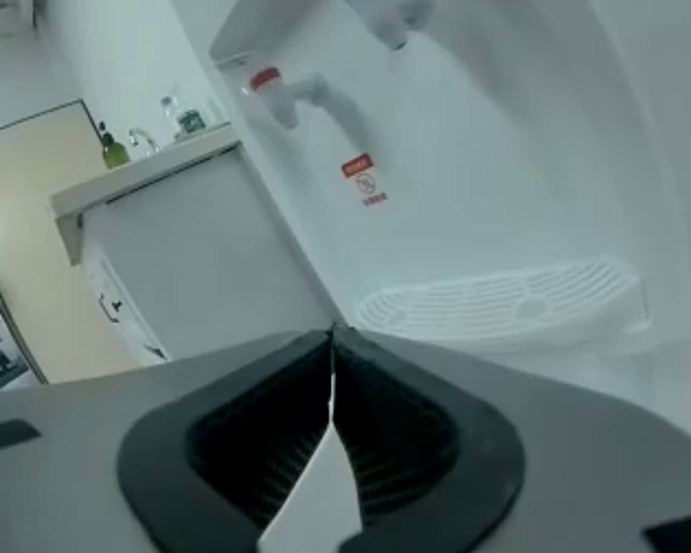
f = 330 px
Estimate the camera's range to the dispenser located at (444, 108). Report lengths in m. No need to be exact. Not visible? Then just say "n/a".
=> 0.19
